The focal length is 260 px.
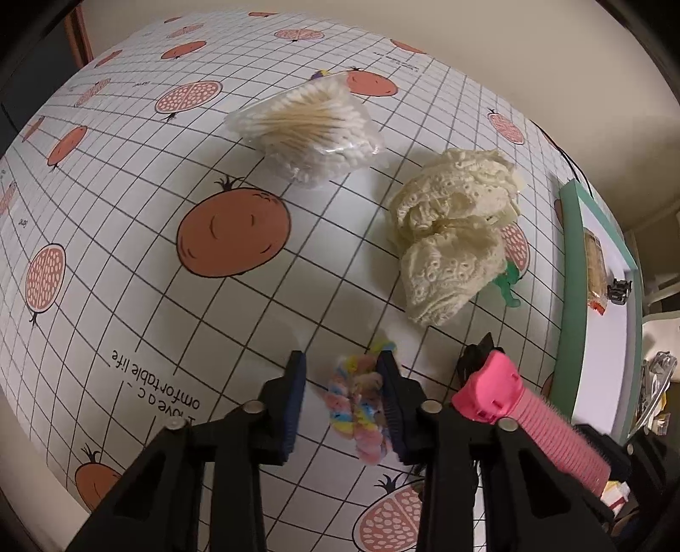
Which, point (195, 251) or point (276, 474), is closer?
point (276, 474)

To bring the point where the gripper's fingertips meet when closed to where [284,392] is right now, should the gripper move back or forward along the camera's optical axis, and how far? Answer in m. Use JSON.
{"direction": "back", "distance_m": 0.048}

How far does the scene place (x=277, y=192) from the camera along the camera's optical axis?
0.509 feet

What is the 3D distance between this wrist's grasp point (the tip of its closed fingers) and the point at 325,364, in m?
0.008

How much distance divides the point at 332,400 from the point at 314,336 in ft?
0.11

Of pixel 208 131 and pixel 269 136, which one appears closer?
pixel 269 136

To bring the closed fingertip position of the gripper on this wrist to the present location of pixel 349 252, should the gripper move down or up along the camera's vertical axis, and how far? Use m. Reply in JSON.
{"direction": "up", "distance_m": 0.058}

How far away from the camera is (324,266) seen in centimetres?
14.8

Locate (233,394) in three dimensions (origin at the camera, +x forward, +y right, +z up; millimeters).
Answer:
(121, -55, -53)

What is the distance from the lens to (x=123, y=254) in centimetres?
12.6

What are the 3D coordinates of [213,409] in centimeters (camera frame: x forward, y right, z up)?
(11.6, -6.6, -6.2)

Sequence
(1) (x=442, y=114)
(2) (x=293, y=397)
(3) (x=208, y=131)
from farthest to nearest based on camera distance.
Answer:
(1) (x=442, y=114) > (3) (x=208, y=131) > (2) (x=293, y=397)

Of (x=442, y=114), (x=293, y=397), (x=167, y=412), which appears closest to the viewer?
(x=293, y=397)

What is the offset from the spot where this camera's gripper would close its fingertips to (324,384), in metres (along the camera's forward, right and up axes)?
(0.000, -0.008, -0.013)

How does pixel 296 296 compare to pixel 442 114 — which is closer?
pixel 296 296

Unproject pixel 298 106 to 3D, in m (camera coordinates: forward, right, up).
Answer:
(0.127, -0.025, 0.112)

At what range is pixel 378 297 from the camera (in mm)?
149

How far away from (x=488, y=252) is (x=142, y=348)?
18.8 centimetres

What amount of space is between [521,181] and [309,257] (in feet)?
0.53

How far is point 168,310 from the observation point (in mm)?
125

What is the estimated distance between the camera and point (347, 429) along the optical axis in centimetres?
10.9

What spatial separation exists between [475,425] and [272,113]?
7.30 inches

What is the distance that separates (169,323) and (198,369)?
0.102 ft

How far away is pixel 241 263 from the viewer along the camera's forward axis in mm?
139

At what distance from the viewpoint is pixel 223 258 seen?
13.8 centimetres

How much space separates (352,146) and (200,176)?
0.10 metres

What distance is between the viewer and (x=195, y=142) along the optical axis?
0.16m
